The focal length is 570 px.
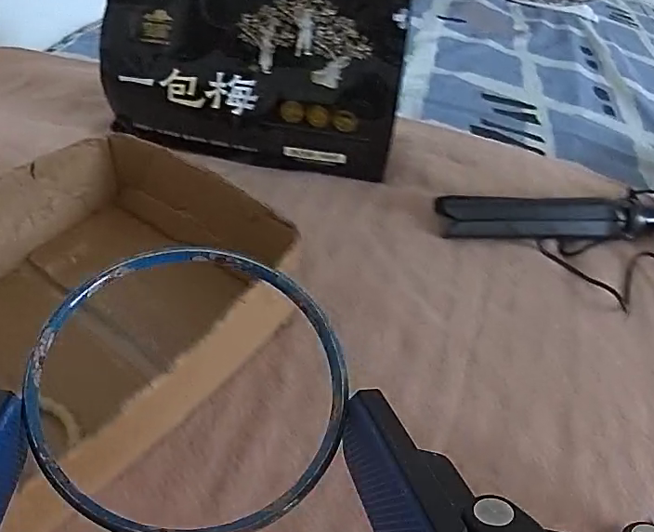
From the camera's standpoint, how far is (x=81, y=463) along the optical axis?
0.652ft

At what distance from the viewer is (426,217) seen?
422 millimetres

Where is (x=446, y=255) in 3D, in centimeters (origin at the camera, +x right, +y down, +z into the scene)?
(8.3, -0.7, 39.3)

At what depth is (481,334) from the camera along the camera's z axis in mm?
344

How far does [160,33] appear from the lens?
1.301 feet

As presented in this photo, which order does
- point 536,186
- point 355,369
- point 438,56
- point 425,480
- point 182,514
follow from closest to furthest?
point 425,480
point 182,514
point 355,369
point 536,186
point 438,56

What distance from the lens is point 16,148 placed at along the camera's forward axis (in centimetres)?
42.7

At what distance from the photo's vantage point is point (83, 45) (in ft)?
2.055

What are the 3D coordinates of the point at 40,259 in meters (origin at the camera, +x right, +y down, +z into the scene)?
(-0.181, -0.003, 0.331)

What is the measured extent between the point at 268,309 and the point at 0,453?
0.204 metres

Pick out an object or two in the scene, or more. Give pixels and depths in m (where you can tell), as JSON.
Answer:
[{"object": "box", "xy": [198, 190], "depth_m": 0.332}, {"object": "blue bangle", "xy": [96, 501]}]

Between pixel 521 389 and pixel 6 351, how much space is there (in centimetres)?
29.5

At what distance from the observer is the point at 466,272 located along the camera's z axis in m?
0.382

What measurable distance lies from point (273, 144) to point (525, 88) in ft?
1.257

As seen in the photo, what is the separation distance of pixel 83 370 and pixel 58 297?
0.060 metres

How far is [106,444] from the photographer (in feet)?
0.687

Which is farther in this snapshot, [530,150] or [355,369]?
[530,150]

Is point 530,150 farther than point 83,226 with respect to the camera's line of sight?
Yes
